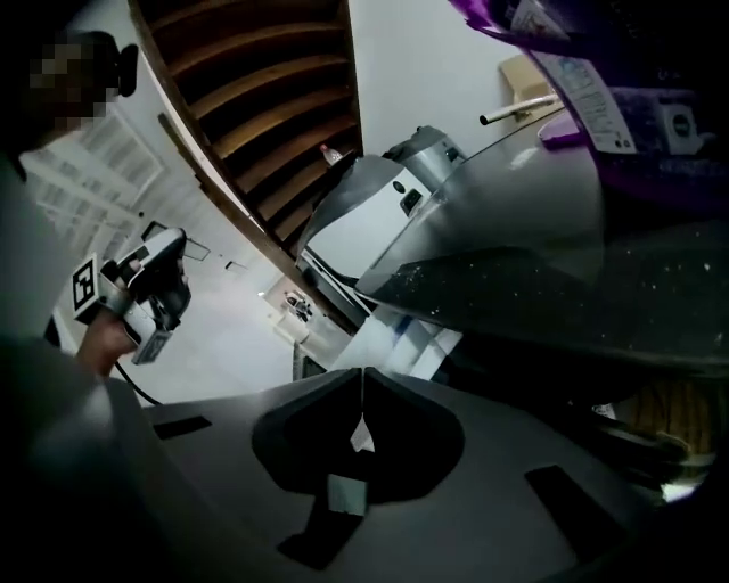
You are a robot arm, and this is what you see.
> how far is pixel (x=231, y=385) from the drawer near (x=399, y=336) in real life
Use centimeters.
Approximately 285.5 cm.
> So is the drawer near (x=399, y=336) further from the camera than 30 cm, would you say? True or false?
False.
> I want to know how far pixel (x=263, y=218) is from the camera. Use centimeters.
Approximately 115.2 cm.
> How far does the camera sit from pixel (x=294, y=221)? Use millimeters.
Approximately 1447 mm.
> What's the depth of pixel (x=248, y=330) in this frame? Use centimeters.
Approximately 268.1 cm.
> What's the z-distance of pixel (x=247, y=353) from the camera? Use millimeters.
Approximately 2367 mm.
